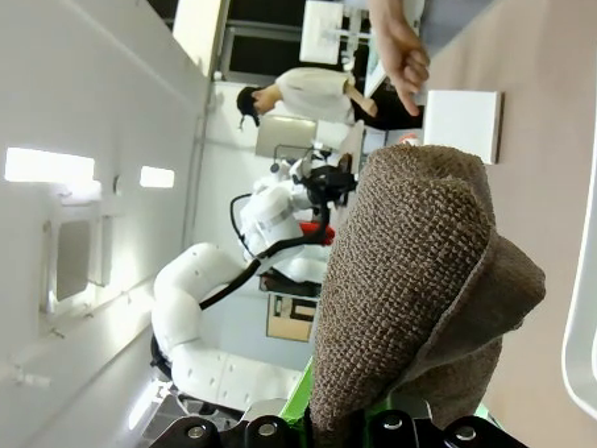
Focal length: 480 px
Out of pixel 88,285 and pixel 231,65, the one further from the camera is pixel 231,65.
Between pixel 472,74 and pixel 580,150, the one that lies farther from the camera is pixel 472,74.
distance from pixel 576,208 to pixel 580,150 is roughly 0.06 m
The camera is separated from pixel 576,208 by 0.43 m.
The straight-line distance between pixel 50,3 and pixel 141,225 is 2.42 m.
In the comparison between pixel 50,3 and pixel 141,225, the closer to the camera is pixel 50,3.
